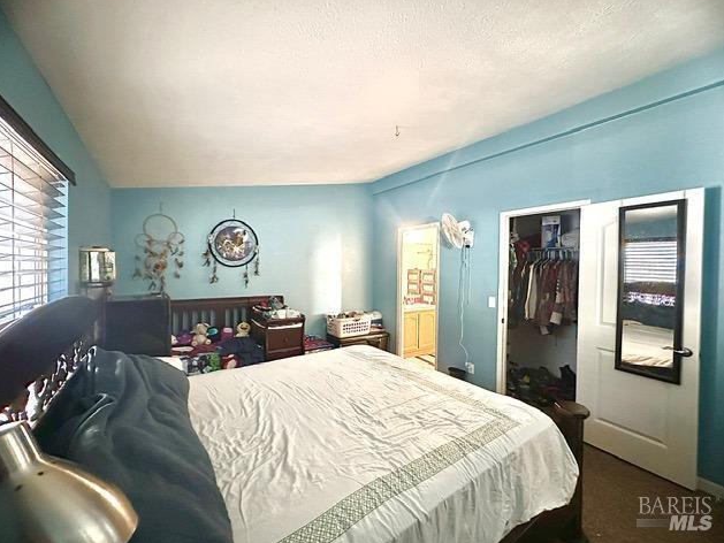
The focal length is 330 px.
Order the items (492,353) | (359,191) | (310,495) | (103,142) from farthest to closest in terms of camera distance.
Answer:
(359,191), (492,353), (103,142), (310,495)

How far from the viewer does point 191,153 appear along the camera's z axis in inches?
106

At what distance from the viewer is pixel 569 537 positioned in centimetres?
163

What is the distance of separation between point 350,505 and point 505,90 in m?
2.39

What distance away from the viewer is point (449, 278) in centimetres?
369

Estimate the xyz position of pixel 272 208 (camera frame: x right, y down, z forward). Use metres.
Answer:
(-1.15, -0.81, 4.24)

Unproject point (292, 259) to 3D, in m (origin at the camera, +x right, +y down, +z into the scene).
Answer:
(-0.92, -0.16, 4.38)

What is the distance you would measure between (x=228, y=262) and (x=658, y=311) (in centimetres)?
406

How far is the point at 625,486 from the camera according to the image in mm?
2077

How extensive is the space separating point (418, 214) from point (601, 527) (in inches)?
124

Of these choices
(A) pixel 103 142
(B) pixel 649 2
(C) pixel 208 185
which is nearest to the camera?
(B) pixel 649 2

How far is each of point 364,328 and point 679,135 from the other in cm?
348

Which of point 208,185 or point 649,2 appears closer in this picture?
point 649,2

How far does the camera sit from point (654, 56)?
1.84 meters

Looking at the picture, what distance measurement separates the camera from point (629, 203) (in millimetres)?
2241

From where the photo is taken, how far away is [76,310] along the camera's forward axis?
1.73 feet

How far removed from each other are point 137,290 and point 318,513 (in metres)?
3.63

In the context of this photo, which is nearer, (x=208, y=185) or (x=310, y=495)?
(x=310, y=495)

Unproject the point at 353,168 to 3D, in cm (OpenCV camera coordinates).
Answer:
(-9, -118, 375)

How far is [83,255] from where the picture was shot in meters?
2.05

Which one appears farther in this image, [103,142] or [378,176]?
[378,176]

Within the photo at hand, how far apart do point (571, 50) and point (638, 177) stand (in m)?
1.09

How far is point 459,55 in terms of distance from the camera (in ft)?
5.50
